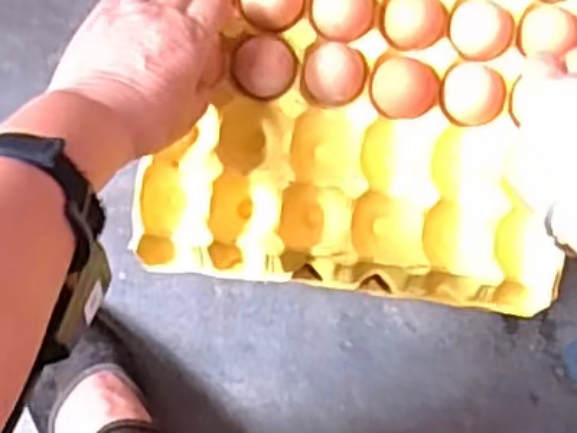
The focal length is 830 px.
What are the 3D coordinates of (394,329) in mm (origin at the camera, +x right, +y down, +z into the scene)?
(91, 96, 710)

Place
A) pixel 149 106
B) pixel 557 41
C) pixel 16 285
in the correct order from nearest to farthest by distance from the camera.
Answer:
pixel 16 285
pixel 149 106
pixel 557 41

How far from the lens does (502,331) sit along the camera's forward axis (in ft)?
2.330

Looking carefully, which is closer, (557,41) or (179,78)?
(179,78)

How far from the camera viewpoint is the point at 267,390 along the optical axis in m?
0.709

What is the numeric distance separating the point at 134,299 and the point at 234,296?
8.4cm

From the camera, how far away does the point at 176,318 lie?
716 millimetres

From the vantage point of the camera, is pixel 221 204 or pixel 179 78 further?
pixel 221 204

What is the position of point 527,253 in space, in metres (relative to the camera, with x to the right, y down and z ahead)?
(0.171, 0.026, 0.584)

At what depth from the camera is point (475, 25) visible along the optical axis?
57.7 cm

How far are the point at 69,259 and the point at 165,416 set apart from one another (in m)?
0.361

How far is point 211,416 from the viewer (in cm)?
70.8

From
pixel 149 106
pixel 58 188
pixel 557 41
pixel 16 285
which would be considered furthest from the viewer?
pixel 557 41

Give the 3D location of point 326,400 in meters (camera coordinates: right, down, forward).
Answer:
(0.033, 0.155, 0.710)

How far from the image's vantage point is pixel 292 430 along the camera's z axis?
708mm

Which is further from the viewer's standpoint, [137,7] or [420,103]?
[420,103]

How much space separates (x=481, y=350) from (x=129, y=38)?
40.7 centimetres

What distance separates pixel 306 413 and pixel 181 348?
0.119m

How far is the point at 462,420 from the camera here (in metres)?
0.708

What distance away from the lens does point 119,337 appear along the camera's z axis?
68.6cm

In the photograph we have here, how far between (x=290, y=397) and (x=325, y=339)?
0.183 ft

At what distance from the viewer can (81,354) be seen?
67.3cm

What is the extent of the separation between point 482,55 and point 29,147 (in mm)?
333
